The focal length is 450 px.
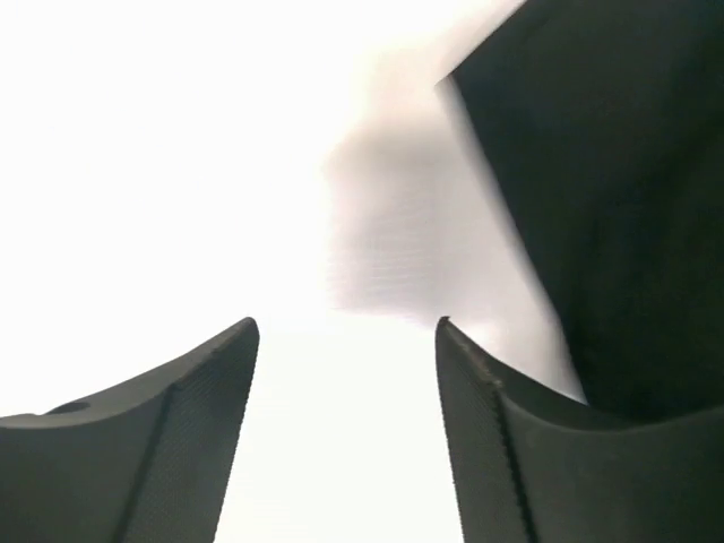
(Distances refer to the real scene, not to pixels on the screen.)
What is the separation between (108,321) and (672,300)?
318 mm

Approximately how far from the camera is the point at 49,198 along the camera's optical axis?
0.241 metres

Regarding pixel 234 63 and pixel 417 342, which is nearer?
pixel 234 63

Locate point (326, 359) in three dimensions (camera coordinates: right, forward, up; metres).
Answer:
(-0.022, 0.266, -0.050)

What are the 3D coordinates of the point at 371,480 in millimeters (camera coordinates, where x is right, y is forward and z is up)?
(6, 290, -135)

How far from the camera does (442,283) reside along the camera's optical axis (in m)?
0.254

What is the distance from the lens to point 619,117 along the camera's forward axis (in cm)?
22.1

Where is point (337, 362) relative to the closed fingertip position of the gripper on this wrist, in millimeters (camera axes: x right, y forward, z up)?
(-9, 117, -36)

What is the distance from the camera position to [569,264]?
0.773ft

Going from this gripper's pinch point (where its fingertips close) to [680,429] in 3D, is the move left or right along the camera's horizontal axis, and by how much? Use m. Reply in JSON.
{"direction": "right", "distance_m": 0.034}

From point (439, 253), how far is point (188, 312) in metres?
0.149

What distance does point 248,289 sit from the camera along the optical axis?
25.5 cm

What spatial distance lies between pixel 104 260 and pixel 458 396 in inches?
8.81

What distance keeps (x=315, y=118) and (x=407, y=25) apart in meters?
0.065

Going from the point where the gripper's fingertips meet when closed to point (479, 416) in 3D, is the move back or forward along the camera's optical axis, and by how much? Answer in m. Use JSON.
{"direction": "back", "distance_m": 0.057}

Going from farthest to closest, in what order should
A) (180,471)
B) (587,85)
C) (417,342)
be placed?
(417,342)
(587,85)
(180,471)

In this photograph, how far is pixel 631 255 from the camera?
9.14 inches

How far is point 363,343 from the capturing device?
264mm

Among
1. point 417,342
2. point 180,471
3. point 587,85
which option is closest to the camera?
point 180,471

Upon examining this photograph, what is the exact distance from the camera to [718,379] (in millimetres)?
247

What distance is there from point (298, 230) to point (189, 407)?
16.4 centimetres

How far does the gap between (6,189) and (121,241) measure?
0.219 feet

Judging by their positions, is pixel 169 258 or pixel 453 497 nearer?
pixel 169 258

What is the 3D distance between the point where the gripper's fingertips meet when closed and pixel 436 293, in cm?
11.6

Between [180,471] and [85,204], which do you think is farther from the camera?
[85,204]

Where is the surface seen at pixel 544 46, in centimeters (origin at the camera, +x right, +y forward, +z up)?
(9.0, 21.7, 11.3)

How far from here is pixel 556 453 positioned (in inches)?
2.21
